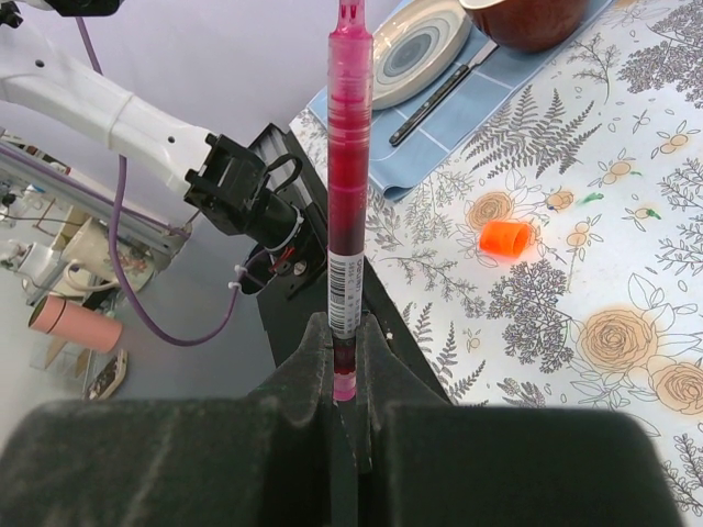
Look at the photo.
depth at pixel x=441, y=291:
356 mm
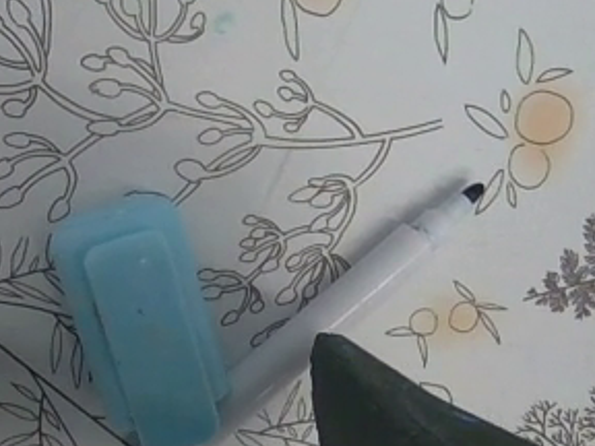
depth at pixel x=587, y=337:
187 mm
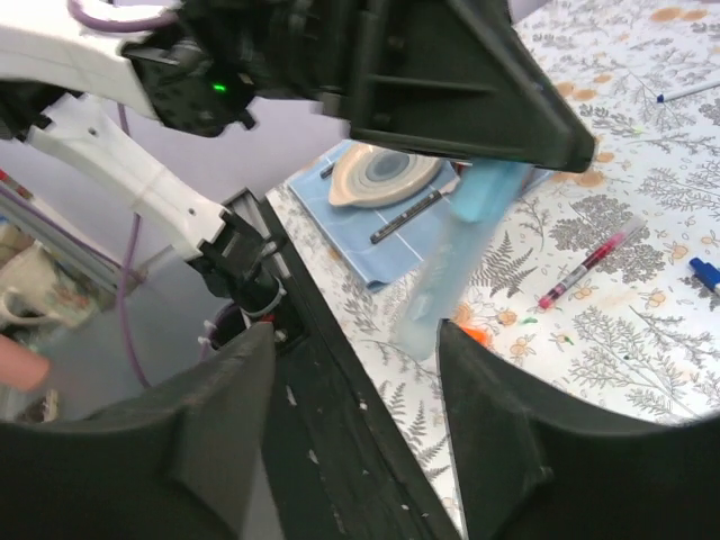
depth at pixel x=610, y=61:
646 mm
